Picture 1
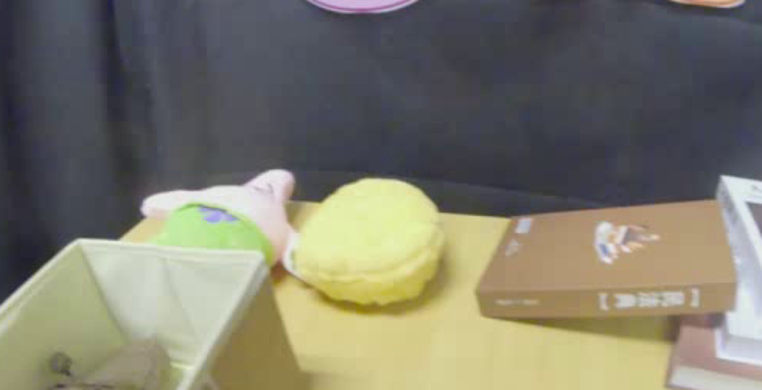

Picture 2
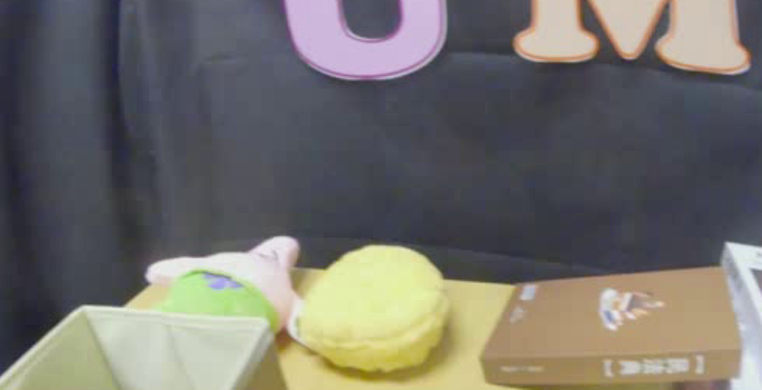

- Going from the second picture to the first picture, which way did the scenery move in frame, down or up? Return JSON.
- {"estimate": "up"}
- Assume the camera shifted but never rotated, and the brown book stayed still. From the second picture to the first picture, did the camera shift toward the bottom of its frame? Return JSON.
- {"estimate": "yes"}
